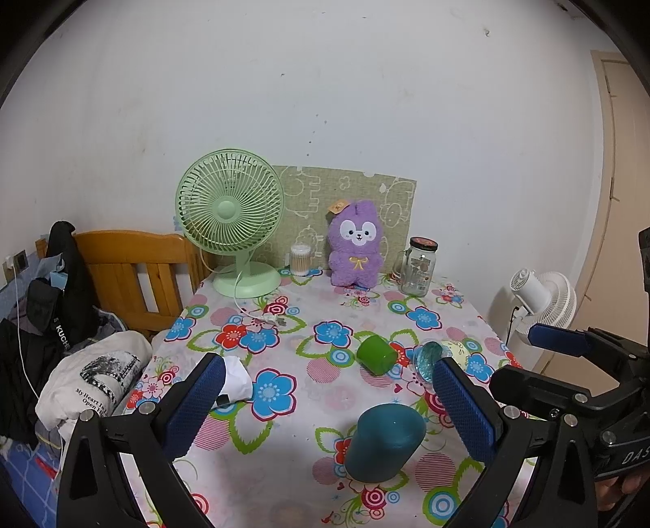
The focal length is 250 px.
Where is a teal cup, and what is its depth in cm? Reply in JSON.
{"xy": [384, 441], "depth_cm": 17.2}
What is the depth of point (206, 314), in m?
0.479
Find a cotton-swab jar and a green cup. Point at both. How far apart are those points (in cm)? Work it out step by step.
Cotton-swab jar: pixel (301, 260), depth ≈ 65.7 cm
Green cup: pixel (377, 356), depth ≈ 35.8 cm
Difference in the image plane ≈ 22.2 cm
Depth difference = 65.7 - 35.8 = 29.9 cm
Total distance = sqrt(difference in the image plane^2 + depth difference^2) = sqrt(22.2^2 + 29.9^2) = 37.2 cm
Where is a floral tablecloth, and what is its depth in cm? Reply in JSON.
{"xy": [284, 479], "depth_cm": 21.5}
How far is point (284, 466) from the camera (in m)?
0.232
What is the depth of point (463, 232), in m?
0.697
